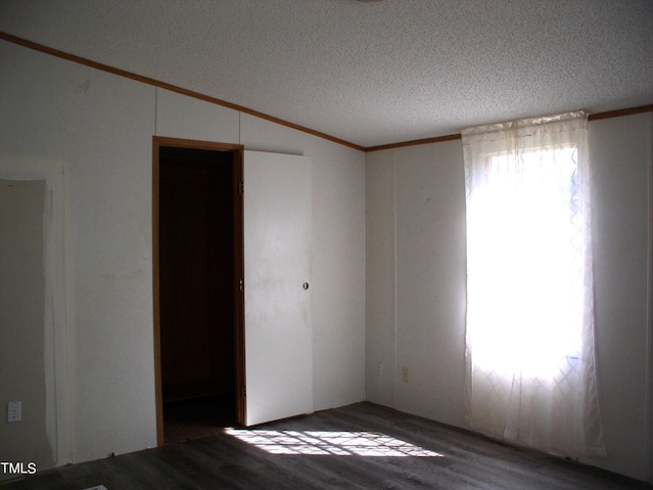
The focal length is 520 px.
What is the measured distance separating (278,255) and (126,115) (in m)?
1.56

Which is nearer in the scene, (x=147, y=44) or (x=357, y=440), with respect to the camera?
(x=147, y=44)

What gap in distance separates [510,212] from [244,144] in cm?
213

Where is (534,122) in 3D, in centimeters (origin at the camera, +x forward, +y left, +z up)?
(368, -148, 87)

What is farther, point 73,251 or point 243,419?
point 243,419

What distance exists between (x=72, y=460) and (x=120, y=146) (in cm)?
211

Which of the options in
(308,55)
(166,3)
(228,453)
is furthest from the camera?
(228,453)

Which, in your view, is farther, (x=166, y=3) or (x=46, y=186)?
(x=46, y=186)

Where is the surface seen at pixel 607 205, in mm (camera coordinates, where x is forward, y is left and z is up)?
(3396, -1845, 262)

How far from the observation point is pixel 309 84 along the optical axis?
3.48 meters

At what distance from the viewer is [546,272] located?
3.59 metres

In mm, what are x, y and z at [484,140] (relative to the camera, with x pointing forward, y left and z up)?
(3960, -1213, 798)

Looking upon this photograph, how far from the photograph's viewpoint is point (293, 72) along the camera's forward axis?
329 centimetres

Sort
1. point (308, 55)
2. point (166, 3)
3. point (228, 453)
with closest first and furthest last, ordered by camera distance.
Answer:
point (166, 3)
point (308, 55)
point (228, 453)

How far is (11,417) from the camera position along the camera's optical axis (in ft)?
10.3

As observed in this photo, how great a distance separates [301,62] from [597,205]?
2140 millimetres

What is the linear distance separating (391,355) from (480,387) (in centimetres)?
96

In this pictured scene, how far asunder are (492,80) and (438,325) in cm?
208

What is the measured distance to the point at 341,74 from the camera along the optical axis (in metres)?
3.24

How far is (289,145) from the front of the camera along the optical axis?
4.47m

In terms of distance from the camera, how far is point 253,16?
2584 millimetres

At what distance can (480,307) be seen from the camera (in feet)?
13.0

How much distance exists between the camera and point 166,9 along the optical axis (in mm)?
2609
